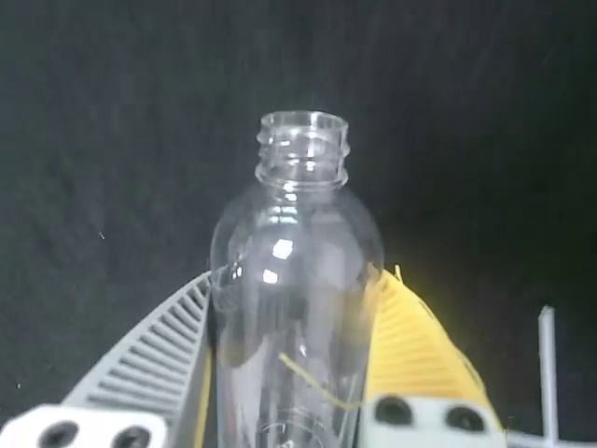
Give me the range from the camera to the surface at <588, 21>.
Answer:
14 centimeters
please estimate depth for the surface at <259, 33>
Answer:
15 centimeters
What's the z-distance of the surface at <483, 315> from the camera?
Answer:
16 centimeters
what is distance of the surface at <130, 427> to the camera
Answer:
9 centimeters
Which of these is closer to the viewer: the surface at <576, 35> or the surface at <34, 95>?
Answer:
the surface at <576, 35>
